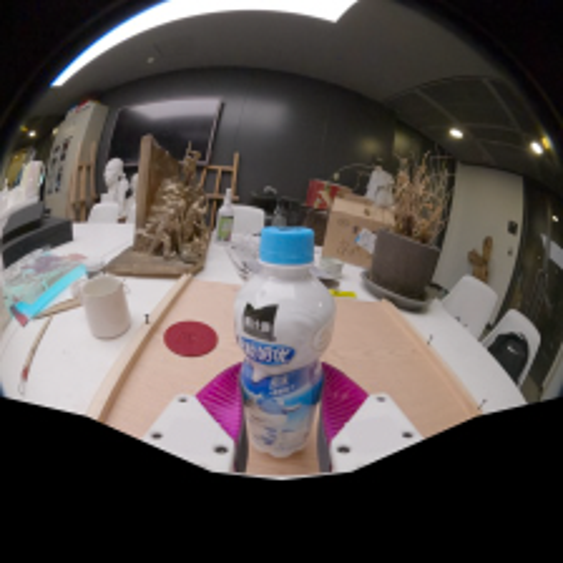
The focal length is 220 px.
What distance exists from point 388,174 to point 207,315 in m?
2.50

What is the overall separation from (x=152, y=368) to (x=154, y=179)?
58.8 centimetres

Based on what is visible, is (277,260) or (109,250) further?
(109,250)

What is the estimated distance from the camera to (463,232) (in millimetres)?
2911

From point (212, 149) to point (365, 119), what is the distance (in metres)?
2.02

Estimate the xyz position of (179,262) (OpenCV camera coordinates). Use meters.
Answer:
(-0.267, -0.046, 0.524)

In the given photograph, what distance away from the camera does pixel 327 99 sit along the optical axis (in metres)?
2.01

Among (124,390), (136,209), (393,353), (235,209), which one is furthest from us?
(235,209)

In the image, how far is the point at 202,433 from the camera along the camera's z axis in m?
0.07

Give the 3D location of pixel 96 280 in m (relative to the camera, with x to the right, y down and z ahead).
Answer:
(-0.332, 0.000, 0.282)

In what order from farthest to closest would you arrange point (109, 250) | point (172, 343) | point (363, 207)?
point (363, 207) > point (109, 250) > point (172, 343)

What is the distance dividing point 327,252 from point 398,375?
0.71 meters

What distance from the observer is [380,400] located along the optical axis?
91mm

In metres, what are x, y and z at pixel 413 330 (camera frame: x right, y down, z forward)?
(0.306, 0.118, 0.440)

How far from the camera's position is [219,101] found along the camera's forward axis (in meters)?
1.80

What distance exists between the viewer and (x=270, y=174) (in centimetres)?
232.9

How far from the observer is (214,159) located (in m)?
2.16

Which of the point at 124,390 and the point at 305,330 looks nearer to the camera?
the point at 305,330

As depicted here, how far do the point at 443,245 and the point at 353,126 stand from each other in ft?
9.16

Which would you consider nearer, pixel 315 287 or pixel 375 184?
pixel 315 287

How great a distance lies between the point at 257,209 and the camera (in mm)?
1803

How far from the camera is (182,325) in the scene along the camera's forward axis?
13.68 inches

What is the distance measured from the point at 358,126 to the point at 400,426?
3.12 m
